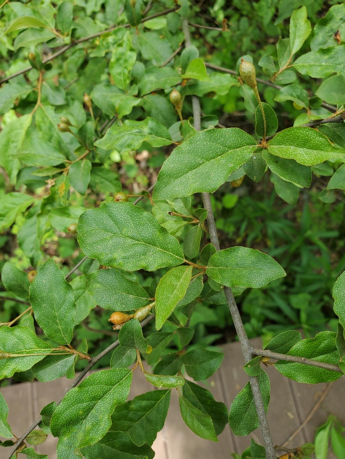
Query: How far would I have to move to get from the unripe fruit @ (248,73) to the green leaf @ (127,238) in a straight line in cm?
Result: ~10.1 centimetres
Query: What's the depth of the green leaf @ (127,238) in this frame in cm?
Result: ~25.4 centimetres
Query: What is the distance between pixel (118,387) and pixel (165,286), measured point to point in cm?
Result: ~5.5 centimetres
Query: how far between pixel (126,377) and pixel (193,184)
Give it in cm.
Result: ~10.1 centimetres
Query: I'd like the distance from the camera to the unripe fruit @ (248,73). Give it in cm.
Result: ~24.2 centimetres
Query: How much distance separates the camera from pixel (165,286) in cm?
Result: ~24.1 centimetres
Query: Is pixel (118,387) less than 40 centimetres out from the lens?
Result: yes
